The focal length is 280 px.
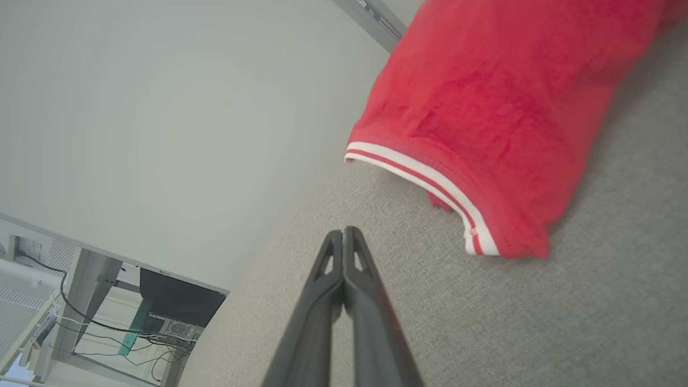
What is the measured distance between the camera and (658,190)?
0.12m

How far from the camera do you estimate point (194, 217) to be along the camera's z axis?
2.659ft

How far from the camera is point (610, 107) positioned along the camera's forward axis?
0.15 metres

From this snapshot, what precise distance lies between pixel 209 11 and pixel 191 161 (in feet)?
1.14

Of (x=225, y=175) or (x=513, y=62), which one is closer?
(x=513, y=62)

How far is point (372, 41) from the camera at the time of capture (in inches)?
27.28

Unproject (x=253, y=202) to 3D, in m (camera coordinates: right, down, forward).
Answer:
(-0.267, 0.026, 0.833)

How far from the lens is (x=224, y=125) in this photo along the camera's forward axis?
0.71m

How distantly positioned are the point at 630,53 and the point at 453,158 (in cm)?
9.2

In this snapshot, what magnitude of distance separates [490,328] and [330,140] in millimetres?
695

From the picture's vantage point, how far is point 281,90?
705 millimetres

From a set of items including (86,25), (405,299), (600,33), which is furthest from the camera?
(86,25)

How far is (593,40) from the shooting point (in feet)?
0.44

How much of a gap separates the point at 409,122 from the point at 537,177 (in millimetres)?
87

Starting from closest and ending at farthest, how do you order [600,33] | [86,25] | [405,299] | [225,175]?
[600,33] → [405,299] → [86,25] → [225,175]

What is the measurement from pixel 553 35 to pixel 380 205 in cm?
17.1

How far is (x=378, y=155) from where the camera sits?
0.21 meters

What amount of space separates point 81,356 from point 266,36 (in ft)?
4.94

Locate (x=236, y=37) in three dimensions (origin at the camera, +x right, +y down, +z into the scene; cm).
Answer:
(-23.5, -34.2, 63.2)

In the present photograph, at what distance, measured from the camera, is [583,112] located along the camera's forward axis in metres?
0.14

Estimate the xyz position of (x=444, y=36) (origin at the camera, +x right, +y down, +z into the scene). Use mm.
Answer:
(66, -103, 190)

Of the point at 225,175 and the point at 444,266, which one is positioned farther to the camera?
the point at 225,175
